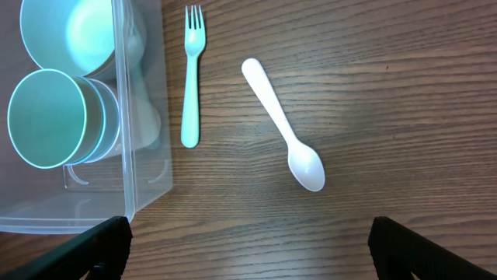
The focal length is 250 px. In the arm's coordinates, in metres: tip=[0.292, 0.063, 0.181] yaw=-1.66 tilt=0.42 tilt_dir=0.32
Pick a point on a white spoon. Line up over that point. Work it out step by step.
White spoon: at (304, 162)
Spot straight below the gripper: (276, 162)
Offset right in the picture ≈ 0.030 m
Offset up in the picture ≈ 0.003 m
Picture right, in the arm's axes = (cos(yaw), sin(yaw)) = (cos(-1.66), sin(-1.66)) = (-0.089, -0.996)
Picture up, in the arm's axes = (-sin(yaw), cos(yaw)) = (0.996, -0.089)
Move = offset right × picture right + offset up × picture up = 0.030 × (-0.089, -0.996) + 0.003 × (0.996, -0.089) = (0.000, -0.030) m
New position = tip + move = (0.292, 0.063) + (0.000, -0.030) = (0.292, 0.033) m
Distance to move = √(0.000² + (-0.030)²) = 0.030 m
Lined up to begin with (within 0.02 m)? 0.030 ≥ 0.02, so no
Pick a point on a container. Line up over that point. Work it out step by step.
Container: at (59, 201)
Spot straight below the gripper: (276, 162)
Offset right in the picture ≈ -0.268 m
Offset up in the picture ≈ -0.055 m
Picture right, in the arm's axes = (cos(yaw), sin(yaw)) = (cos(-1.66), sin(-1.66)) = (-0.089, -0.996)
Picture up, in the arm's axes = (-sin(yaw), cos(yaw)) = (0.996, -0.089)
Move = offset right × picture right + offset up × picture up = -0.268 × (-0.089, -0.996) + (-0.055) × (0.996, -0.089) = (-0.031, 0.272) m
New position = tip + move = (0.292, 0.063) + (-0.031, 0.272) = (0.261, 0.335) m
Distance to move = √((-0.031)² + 0.272²) = 0.274 m
Lined up to begin with (within 0.02 m)? 0.274 ≥ 0.02, so no
